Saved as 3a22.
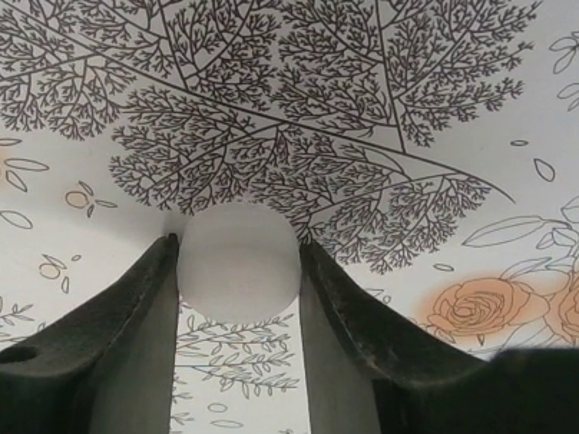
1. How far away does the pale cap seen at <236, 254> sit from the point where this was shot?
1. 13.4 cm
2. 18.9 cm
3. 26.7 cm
1.
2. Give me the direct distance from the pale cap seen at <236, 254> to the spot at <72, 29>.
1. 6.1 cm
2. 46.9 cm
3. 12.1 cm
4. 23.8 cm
1.
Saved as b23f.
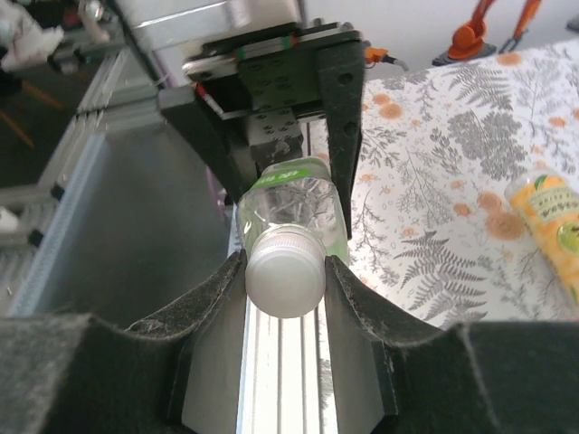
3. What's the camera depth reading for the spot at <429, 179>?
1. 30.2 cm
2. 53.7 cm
2.
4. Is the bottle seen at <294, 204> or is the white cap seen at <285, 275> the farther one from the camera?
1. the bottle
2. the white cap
1.
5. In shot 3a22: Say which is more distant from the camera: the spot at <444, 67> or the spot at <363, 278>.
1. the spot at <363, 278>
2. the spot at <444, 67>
1.
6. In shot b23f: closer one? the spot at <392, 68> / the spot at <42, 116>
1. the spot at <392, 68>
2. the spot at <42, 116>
1.
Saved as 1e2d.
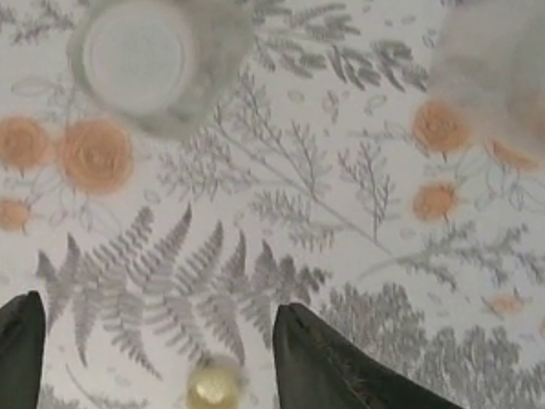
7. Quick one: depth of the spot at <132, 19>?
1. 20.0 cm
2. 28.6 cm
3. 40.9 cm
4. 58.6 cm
1.
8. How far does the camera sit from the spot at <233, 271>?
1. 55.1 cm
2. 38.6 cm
2.
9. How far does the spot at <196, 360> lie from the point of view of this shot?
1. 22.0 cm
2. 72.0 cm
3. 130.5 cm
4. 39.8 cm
4.
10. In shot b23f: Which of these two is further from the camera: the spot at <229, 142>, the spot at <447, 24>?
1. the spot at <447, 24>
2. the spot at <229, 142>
1.
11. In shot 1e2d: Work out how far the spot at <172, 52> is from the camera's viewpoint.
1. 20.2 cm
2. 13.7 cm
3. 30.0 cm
1.
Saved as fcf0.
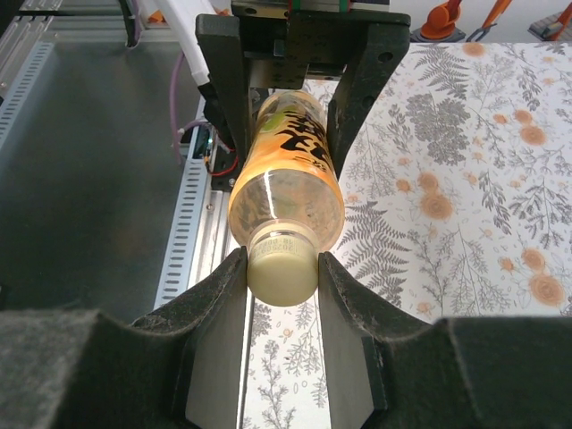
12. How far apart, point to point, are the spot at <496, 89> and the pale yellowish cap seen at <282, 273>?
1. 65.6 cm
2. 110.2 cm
1.
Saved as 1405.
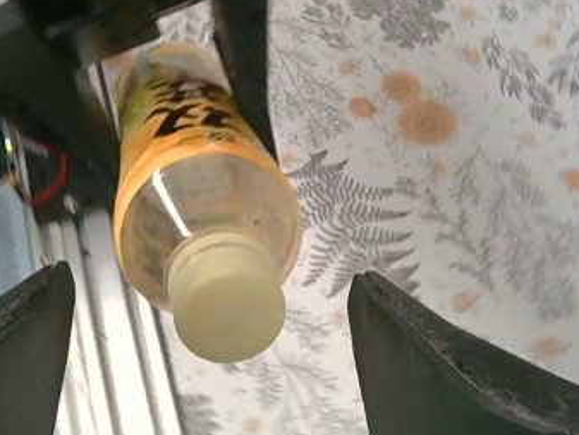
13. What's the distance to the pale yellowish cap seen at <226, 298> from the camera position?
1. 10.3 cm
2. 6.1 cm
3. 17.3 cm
3.
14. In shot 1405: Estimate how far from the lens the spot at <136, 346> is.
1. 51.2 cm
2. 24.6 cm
1.
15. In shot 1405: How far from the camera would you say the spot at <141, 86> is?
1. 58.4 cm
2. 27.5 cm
2.
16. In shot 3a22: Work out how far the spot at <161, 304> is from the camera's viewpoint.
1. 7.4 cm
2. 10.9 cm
2.
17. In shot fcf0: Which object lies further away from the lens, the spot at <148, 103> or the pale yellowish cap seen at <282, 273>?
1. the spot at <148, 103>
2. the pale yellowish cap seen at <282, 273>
1.
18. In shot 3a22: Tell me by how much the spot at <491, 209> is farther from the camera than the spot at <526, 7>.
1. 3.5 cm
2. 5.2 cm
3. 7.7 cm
1.
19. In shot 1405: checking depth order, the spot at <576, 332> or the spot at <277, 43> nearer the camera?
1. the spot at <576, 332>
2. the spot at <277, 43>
1.
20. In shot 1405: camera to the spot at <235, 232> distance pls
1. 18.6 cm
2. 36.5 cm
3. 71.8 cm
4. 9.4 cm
1.
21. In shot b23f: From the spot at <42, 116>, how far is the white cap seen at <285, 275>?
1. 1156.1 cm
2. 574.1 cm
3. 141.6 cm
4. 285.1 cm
4.
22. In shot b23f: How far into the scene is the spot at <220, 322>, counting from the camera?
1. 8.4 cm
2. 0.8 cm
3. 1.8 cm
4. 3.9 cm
1.
